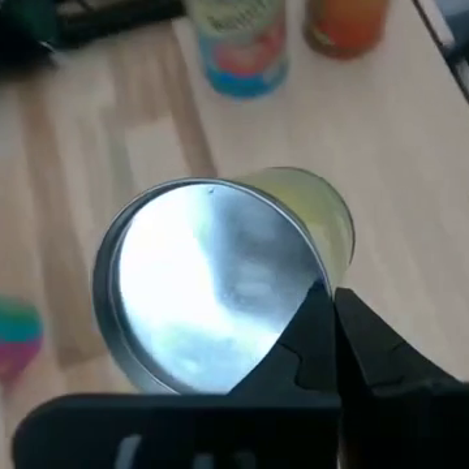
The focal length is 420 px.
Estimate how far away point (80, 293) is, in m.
0.326
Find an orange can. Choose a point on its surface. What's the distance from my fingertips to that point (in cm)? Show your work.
Where the fingertips would meet: at (325, 306), depth ≈ 10.9 cm
Orange can: at (344, 21), depth ≈ 29.6 cm
Ahead = object depth − fingertip depth = 29.6 − 10.9 = 18.7 cm
Right of the fingertips ≈ 3.2 cm
Down from the fingertips ≈ -16.9 cm
Distance = √(ahead² + right² + down²) = √(18.7² + 3.2² + (-16.9)²) = 25.4 cm
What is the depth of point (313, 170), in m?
0.304
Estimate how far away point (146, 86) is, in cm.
38.4
